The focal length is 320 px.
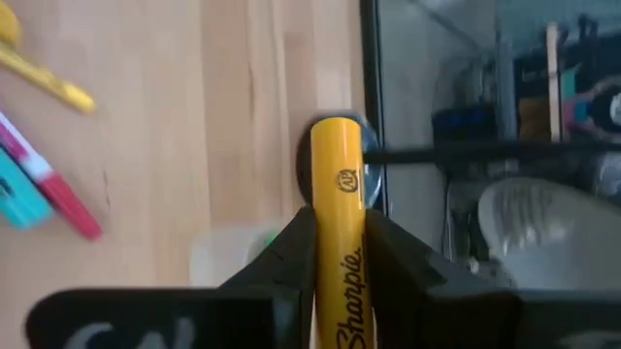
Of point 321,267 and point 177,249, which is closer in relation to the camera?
point 321,267

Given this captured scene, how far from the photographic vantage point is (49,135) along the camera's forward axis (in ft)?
0.605

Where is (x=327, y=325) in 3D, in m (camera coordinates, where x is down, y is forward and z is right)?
(0.040, 0.084, 0.005)

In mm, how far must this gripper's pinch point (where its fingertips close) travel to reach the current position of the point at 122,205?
172

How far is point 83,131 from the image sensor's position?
7.75 inches

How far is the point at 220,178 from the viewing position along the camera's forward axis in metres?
0.268

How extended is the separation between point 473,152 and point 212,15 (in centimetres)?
26.7

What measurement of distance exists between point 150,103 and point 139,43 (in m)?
0.043

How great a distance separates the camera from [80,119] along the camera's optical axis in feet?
0.641

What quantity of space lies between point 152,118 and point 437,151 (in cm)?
26.3

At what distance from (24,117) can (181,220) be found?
11.3cm

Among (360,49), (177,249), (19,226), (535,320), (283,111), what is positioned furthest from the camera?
(360,49)

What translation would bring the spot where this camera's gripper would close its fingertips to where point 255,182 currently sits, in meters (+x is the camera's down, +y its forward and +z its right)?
(-0.012, 0.186, -0.060)

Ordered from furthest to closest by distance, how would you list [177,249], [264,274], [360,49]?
1. [360,49]
2. [177,249]
3. [264,274]

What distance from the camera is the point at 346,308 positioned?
0.084 m

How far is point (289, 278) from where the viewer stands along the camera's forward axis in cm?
6.1

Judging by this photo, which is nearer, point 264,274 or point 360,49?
point 264,274

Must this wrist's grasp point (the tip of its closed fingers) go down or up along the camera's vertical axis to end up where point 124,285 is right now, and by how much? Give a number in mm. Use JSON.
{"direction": "down", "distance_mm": 56}

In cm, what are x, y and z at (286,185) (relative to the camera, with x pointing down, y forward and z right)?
(1.0, 32.5, -2.3)

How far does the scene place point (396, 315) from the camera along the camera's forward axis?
0.075 metres

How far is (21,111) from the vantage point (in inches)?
6.92

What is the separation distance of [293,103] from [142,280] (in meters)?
0.216

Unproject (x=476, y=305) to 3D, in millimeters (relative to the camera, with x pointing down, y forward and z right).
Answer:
(19, 45, 24)

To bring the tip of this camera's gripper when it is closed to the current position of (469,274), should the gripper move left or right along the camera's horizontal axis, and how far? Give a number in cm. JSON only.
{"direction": "right", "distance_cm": 2.2}

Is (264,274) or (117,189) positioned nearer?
(264,274)

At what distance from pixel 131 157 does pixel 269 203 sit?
0.129m

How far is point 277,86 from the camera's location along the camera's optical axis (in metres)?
0.319
